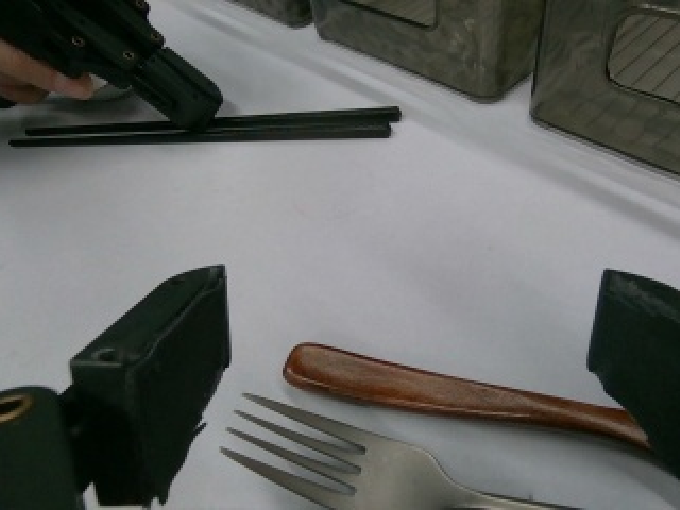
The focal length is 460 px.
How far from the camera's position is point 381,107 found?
0.792 ft

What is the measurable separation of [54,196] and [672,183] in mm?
301

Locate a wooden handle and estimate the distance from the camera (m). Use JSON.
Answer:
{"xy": [445, 389], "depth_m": 0.141}

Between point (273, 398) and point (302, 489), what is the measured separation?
0.105ft

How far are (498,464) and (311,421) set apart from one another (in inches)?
2.26

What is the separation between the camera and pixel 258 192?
227mm

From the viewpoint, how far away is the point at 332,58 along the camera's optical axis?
29.6 centimetres

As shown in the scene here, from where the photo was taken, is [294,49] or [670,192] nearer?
[670,192]

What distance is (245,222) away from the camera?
0.215 metres

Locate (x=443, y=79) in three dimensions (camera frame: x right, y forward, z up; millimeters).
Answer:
(56, 248, 95)

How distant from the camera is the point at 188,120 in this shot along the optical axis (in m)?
0.258

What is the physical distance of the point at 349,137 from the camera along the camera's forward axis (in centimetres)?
24.0

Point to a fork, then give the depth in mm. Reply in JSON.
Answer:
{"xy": [338, 455], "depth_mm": 139}

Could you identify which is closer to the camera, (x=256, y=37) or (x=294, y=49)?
(x=294, y=49)

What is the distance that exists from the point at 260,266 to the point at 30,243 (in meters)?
0.128

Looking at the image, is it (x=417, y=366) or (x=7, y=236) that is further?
(x=7, y=236)

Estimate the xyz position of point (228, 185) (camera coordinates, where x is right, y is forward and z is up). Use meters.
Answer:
(-0.055, 0.234, 0.035)

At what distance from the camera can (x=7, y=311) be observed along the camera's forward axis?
209mm

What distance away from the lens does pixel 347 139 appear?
24.0 centimetres
